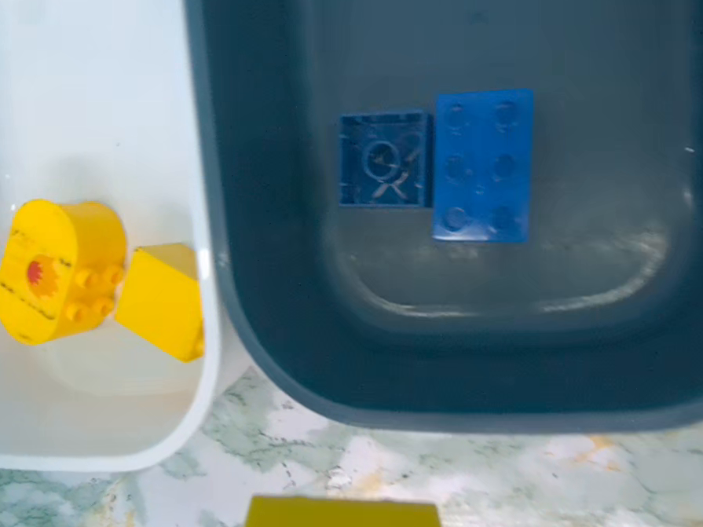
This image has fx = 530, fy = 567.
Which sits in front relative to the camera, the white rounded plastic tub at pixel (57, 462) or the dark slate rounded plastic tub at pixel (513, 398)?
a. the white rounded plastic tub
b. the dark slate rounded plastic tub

b

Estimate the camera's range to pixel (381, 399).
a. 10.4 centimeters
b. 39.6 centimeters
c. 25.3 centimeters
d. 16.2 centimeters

d

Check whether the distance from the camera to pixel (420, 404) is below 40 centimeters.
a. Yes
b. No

a

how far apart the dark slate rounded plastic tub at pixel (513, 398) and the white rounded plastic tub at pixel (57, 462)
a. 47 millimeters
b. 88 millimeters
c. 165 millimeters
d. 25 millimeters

c

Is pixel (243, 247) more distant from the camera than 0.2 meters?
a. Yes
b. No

b

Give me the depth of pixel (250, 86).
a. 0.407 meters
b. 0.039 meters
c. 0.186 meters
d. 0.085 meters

c

